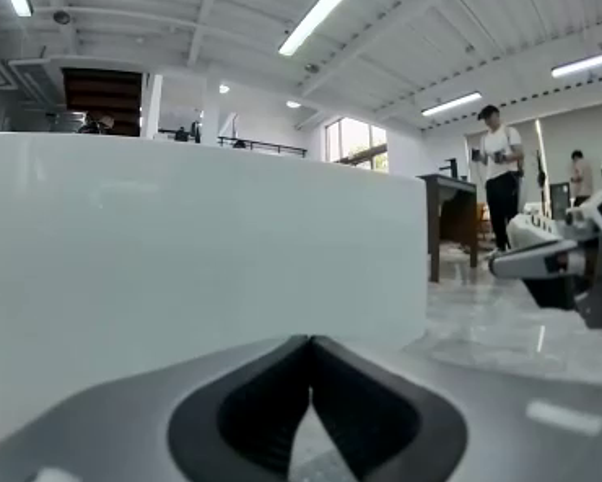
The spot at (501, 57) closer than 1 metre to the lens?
No.

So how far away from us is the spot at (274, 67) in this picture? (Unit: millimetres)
About 3126 millimetres from the camera.

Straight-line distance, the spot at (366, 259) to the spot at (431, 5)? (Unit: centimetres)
That's roughly 277.9 centimetres.

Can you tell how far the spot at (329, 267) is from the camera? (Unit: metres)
It's about 0.562 metres away.

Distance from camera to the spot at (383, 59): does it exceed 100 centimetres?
Yes.

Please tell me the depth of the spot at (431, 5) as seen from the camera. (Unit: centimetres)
Approximately 158.9 centimetres.

